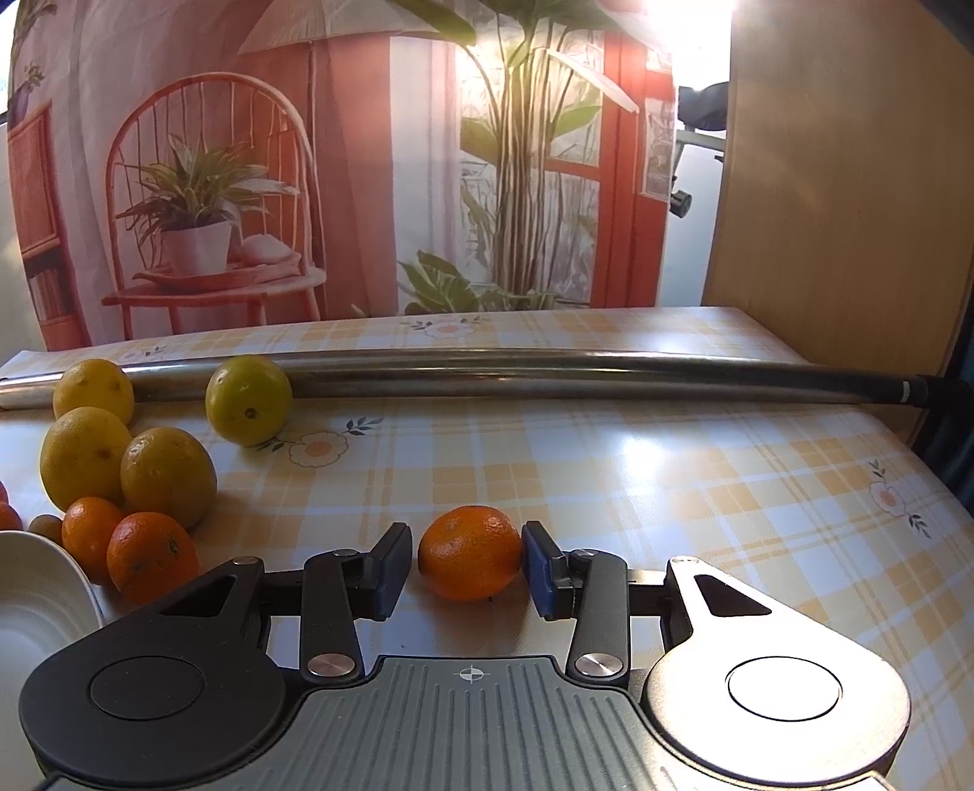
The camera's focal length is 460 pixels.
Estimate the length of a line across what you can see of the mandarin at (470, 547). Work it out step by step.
Physical size ≈ 2.9 cm
Endpoints: (470, 505), (470, 602)
Size in pixels = 602 - 505 = 97 px
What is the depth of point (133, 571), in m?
0.12
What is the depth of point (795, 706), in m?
0.04
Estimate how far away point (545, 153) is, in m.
0.52
